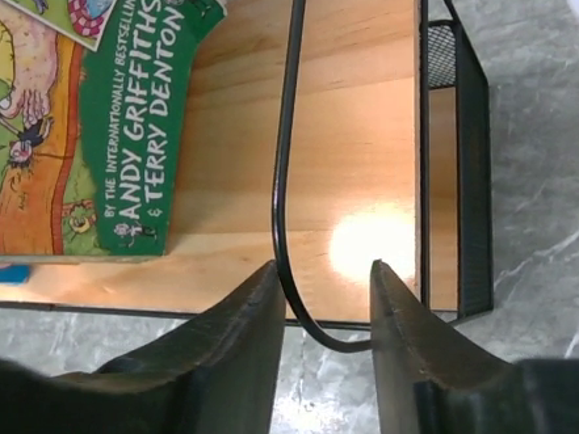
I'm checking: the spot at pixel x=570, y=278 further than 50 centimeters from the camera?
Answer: no
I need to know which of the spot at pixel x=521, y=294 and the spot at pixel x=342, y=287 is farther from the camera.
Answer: spot at pixel x=521, y=294
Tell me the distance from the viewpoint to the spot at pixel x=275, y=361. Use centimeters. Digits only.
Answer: 12.7
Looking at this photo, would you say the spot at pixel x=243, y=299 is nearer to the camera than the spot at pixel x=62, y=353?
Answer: yes
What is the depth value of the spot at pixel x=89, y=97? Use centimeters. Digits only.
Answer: 20.4
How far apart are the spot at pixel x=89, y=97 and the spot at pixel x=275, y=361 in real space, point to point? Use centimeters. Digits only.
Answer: 13.3
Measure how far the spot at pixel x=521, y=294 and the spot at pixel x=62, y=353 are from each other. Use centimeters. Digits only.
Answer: 44.1
